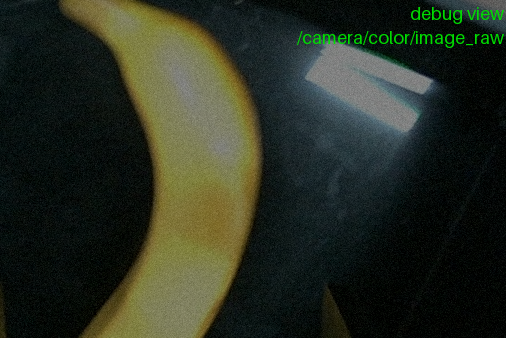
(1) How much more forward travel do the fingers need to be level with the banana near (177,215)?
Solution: 0.9 inches
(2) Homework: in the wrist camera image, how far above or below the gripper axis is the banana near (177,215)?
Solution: 1.0 inches up
